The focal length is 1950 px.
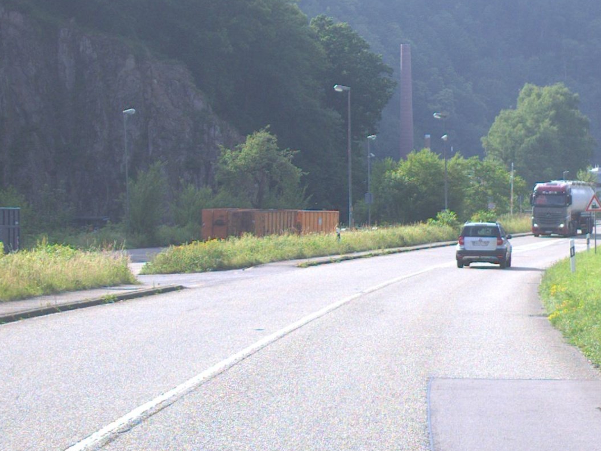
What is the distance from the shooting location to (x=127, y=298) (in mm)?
37502

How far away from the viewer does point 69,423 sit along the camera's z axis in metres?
15.2

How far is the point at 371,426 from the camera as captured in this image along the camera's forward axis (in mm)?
15298

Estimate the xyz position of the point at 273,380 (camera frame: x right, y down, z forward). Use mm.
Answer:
(-273, 1557, 19693)

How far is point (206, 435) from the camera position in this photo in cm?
1458

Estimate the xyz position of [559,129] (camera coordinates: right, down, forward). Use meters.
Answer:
(2.88, -1.06, 21.64)

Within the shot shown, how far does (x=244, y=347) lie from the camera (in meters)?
24.9

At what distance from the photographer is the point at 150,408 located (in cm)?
1652

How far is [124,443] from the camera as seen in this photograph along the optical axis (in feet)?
45.6

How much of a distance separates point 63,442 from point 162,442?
2.28 feet

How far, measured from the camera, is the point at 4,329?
27.9m

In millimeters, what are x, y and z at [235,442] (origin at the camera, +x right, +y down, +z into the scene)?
(-471, 1558, 14116)

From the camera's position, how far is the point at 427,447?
1389 centimetres

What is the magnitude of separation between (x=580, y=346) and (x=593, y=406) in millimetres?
8704
